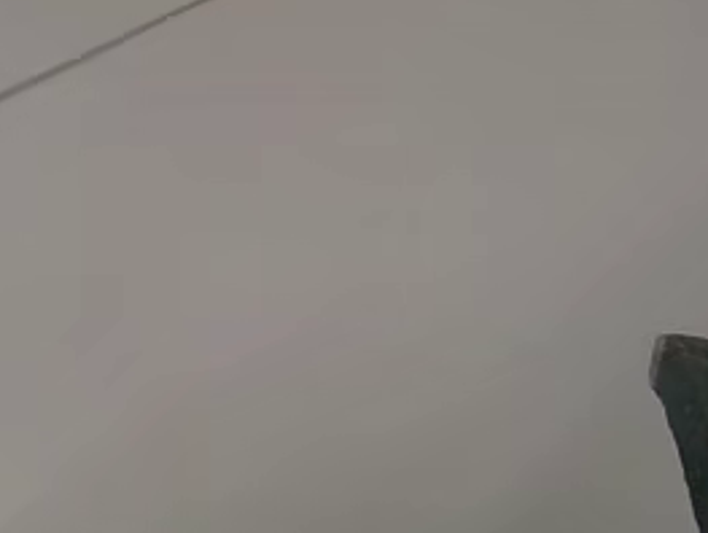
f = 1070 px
How much farther into the scene does point (68, 98) lie than point (690, 483)? I need it in centimetres. Format: JSON
Answer:
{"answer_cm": 16}
Measure the straight-line distance from point (157, 44) to point (68, 98). I need it in centimetres. Format: JSON
Answer:
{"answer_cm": 3}
Point (157, 44): less than 50 cm from camera? Format: JSON
Answer:
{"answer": true}
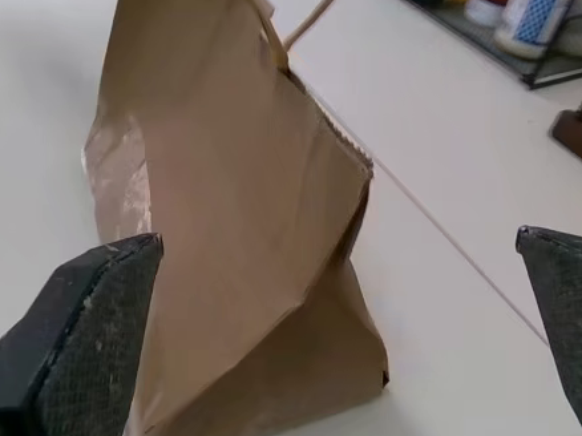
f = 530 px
How much farther into the scene does point (431, 23) lie than point (566, 154)? I need it in centimetres. Format: JSON
Answer:
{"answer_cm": 14}
Measure the straight-line distance from point (12, 60) to point (102, 158). I need it in centimetres. Format: JSON
Answer:
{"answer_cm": 17}
Point (12, 60): less than 90 cm from camera? Format: JSON
Answer:
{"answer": true}
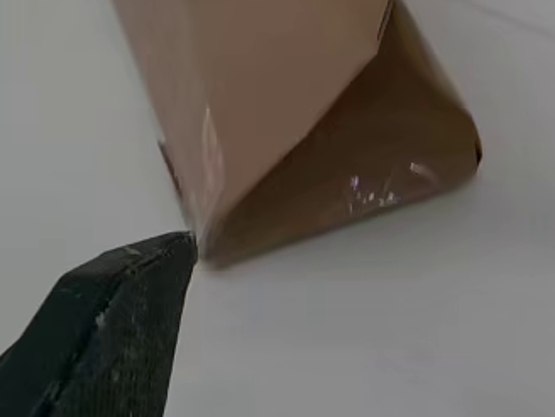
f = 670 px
Measure the straight-line distance from point (19, 395) to point (158, 329). I need it in centimetres. Format: JSON
Answer:
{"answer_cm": 3}
Point (124, 256): less than 20 cm from camera? Format: JSON
Answer:
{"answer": true}
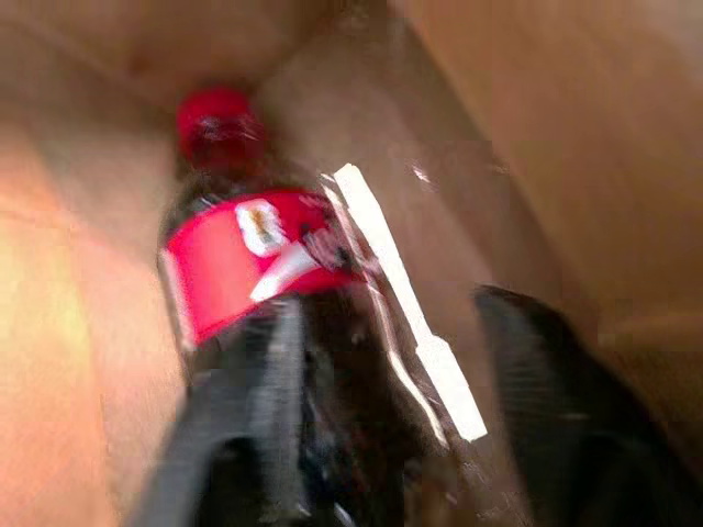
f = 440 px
Measure the straight-line distance from point (561, 328) to point (218, 396). I need it in centimetres. Format: JSON
Answer:
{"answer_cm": 6}
Point (486, 332): less than 20 cm from camera? Format: JSON
Answer:
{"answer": true}
